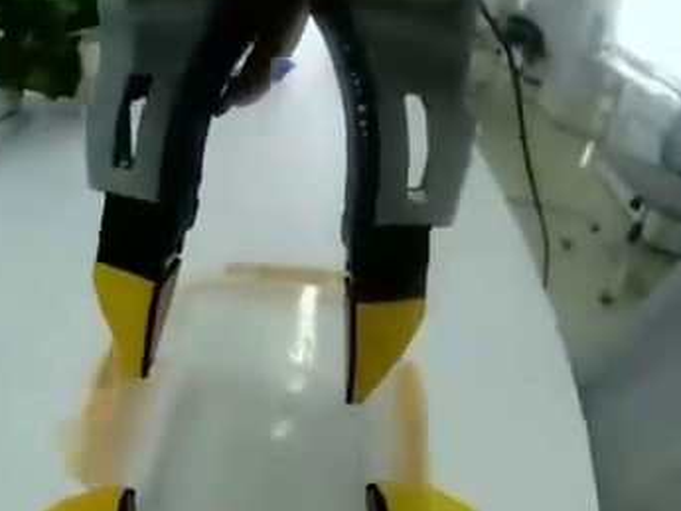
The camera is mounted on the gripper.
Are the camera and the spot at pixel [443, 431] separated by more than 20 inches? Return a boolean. False
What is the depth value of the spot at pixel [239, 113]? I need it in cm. Around 51.1 centimetres
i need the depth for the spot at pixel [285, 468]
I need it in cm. Around 19.3 centimetres
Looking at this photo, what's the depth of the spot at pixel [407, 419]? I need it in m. Around 0.227 metres
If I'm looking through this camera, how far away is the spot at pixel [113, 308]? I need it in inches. Around 4.4 inches
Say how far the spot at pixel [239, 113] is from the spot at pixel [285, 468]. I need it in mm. Around 445 millimetres
